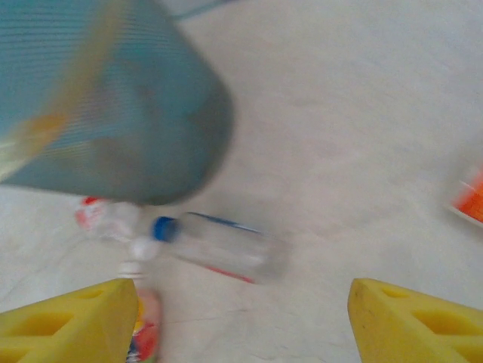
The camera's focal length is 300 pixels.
How long do you think the bottle seen at x=230, y=249 is (cm)? A rough figure will do. Tell me briefly.
Answer: Around 16 centimetres, longest side.
